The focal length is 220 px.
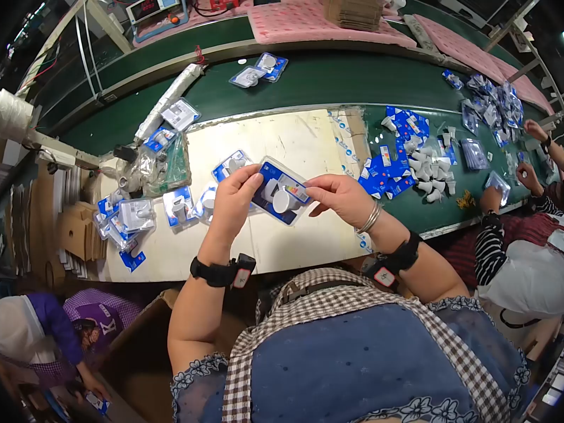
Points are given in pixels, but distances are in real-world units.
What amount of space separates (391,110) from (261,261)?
57.0 cm

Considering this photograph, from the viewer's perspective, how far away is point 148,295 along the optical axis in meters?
0.64

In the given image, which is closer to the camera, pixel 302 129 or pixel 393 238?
pixel 393 238

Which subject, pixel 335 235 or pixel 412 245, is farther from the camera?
pixel 335 235

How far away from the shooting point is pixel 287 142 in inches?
20.90

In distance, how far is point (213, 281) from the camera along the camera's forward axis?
30.5 centimetres

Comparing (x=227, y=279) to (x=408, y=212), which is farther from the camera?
(x=408, y=212)

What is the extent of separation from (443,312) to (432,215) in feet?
1.28

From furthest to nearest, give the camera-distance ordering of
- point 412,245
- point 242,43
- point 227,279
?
point 242,43 > point 227,279 > point 412,245

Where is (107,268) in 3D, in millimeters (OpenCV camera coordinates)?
(-556, 181, 503)

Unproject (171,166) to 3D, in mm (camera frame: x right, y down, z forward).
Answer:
(-291, -118, 507)

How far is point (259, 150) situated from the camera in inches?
20.84

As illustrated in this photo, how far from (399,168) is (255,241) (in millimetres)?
414

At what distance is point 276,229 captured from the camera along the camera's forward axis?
1.686ft

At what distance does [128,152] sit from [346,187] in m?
0.53

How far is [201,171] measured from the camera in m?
0.53

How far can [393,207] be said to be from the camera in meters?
0.53

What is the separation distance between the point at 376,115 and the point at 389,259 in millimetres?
441

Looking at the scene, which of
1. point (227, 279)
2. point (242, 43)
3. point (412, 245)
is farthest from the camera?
point (242, 43)

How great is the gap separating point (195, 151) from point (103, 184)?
36.6 centimetres

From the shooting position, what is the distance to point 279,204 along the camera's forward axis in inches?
13.32

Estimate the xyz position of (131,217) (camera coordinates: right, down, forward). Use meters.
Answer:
(-0.394, 0.017, 0.468)

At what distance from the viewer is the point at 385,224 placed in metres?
0.28
